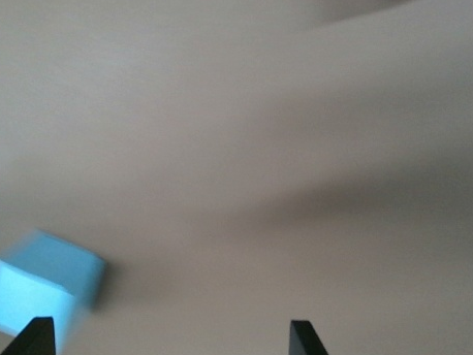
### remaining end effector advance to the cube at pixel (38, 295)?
I'd say 134 millimetres.

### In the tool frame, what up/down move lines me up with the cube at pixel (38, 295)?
It's 42 millimetres down in the gripper's frame.

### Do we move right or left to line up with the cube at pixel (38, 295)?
For the cube at pixel (38, 295), it's left.

